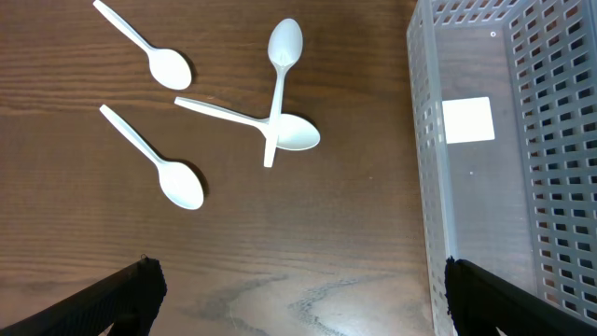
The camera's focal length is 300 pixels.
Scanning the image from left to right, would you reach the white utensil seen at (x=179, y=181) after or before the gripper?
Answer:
before
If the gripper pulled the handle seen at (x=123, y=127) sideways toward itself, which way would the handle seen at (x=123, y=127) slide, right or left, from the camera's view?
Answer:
right
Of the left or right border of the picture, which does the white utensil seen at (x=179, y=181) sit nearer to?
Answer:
left
